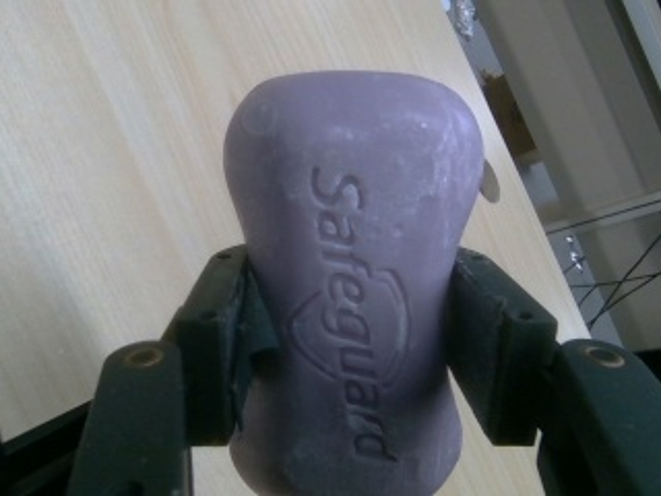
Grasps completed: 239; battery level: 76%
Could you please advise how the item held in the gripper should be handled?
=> Hold it gently but securely around its narrow middle, as it could become slippery if wet.
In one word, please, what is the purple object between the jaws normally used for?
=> Washing
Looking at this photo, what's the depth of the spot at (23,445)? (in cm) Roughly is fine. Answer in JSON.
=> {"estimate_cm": 6}
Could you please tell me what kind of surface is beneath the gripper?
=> A light wood-grain tabletop.
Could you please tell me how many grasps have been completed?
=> 239 grasps.
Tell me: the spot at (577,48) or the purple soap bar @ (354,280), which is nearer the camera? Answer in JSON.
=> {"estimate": "purple soap bar @ (354,280)"}
